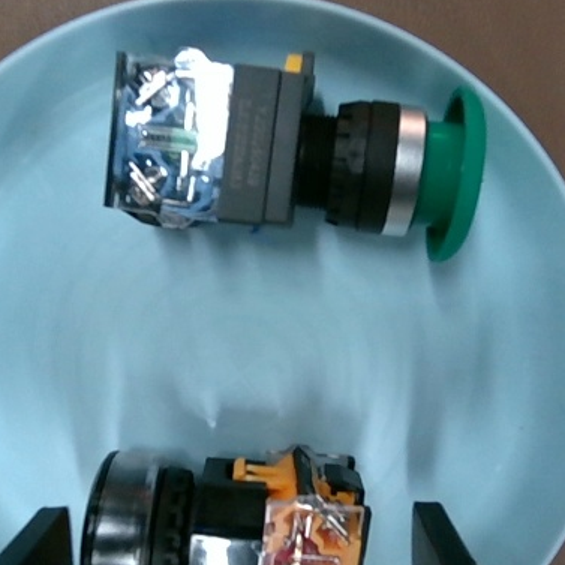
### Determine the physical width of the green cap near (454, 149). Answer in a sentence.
A grasp on the green cap near (454, 149) requires a jaw opening of about 1.2 cm.

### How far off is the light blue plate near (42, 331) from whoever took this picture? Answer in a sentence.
Measured from the camera, the light blue plate near (42, 331) is 15.8 cm away.

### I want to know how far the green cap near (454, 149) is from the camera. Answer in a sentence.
Seen from the camera, the green cap near (454, 149) lies at a depth of 12.4 cm.

